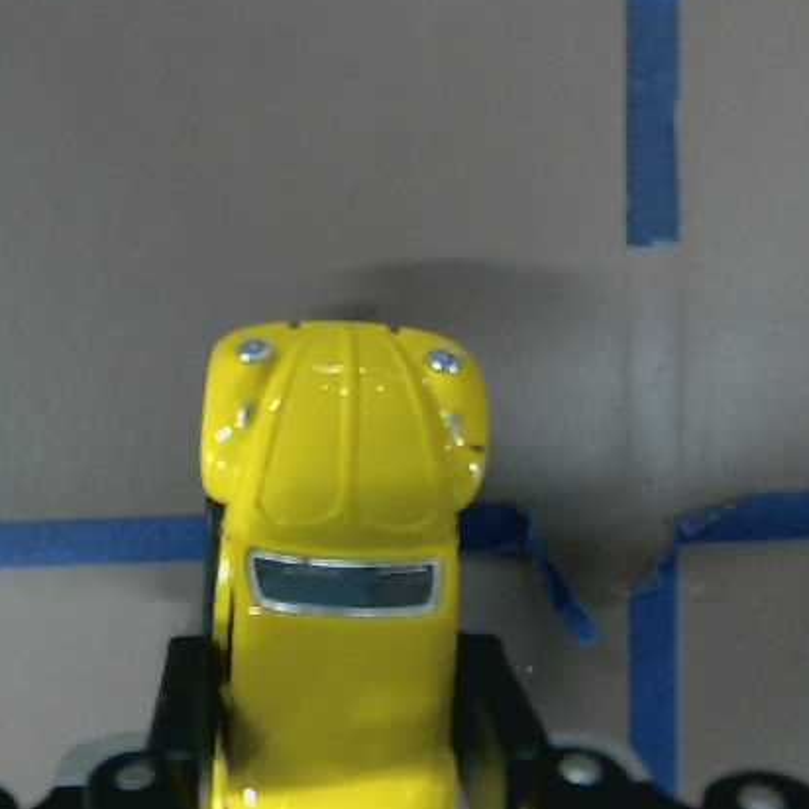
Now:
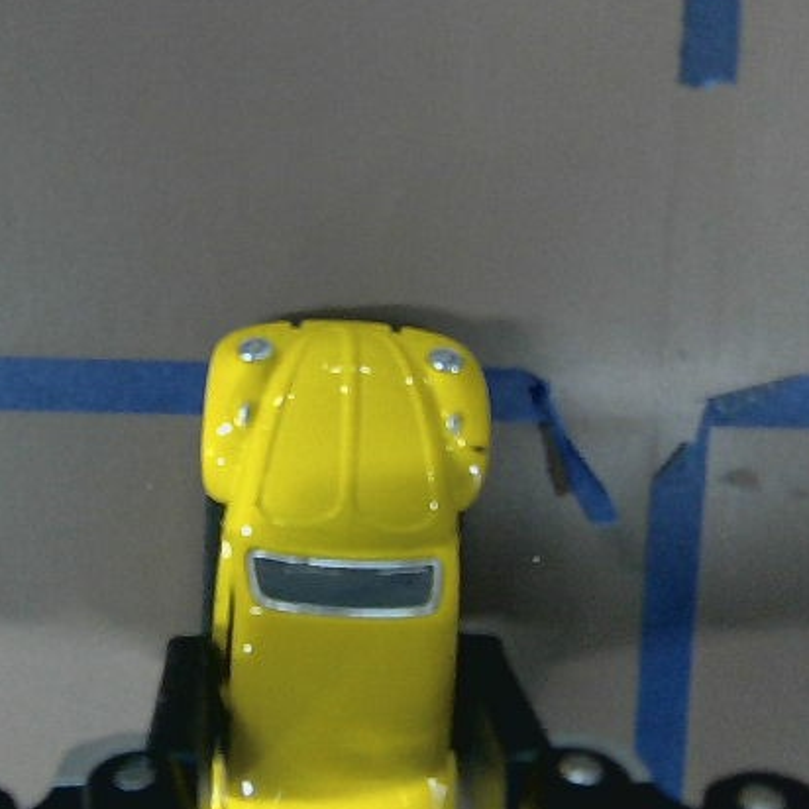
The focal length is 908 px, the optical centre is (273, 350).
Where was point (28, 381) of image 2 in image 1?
[70, 538]
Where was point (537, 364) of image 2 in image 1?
[517, 494]
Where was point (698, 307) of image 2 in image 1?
[658, 440]
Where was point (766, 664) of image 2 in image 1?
[744, 750]
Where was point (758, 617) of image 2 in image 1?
[734, 709]
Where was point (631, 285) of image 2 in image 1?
[597, 424]
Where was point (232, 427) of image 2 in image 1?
moved
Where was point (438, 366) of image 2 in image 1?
moved
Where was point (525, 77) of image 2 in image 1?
[489, 250]
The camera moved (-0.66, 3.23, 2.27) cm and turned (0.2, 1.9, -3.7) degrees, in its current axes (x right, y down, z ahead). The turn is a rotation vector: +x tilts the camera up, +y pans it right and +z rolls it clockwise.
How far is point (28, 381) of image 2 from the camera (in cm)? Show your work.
Match in image 1: (70, 538)
Lens distortion: small
With the camera's turn undone = (70, 538) rotated by (-0.2, -1.9, 3.7) degrees = (26, 528)
Disparity in y = 528 − 381 = 147 px
Pixels from centre = 528 − 350 = 178 px
Depth = (focal length × move down − pixels from centre × move ahead) / disparity = (908 × 3.23 − 178 × 2.27) / 147 = (2932.84 − 404.06) / 147 = 2528.78 / 147 = 17.2 cm
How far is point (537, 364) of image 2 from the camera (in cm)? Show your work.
Match in image 1: (517, 494)
Lens distortion: small
With the camera's turn undone = (517, 494) rotated by (-0.2, -1.9, 3.7) degrees = (475, 510)
Disparity in y = 510 − 364 = 146 px
Pixels from centre = 510 − 350 = 160 px
Depth = (focal length × move down − pixels from centre × move ahead) / disparity = (908 × 3.23 − 160 × 2.27) / 146 = (2932.84 − 363.2) / 146 = 2569.64 / 146 = 17.6 cm
